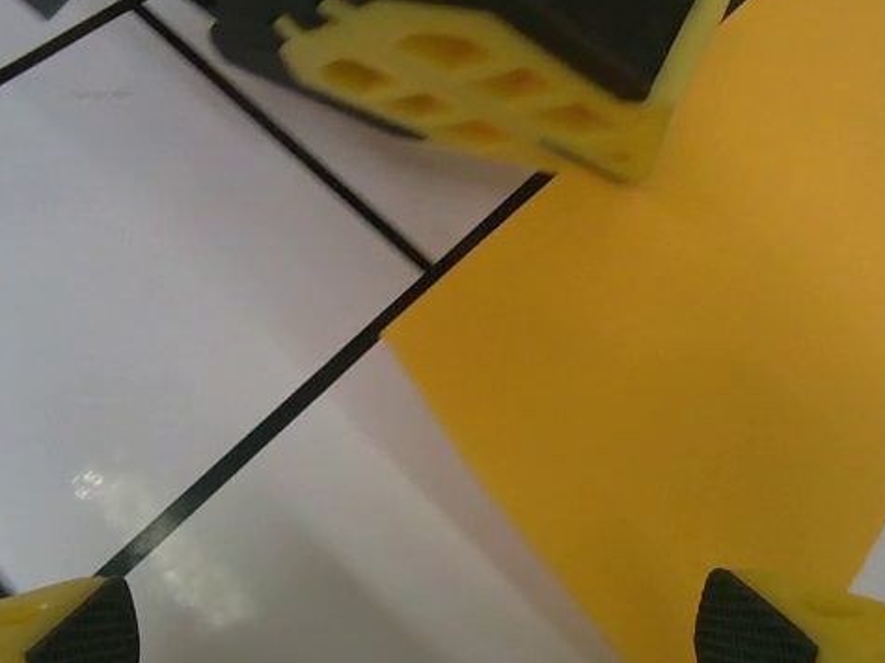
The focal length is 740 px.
Only counting the approach direction, the orange-yellow sheet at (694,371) is forward of the fingertip plane by 7.0 centimetres.
To grasp the orange-yellow sheet, the jaws have to slide right.
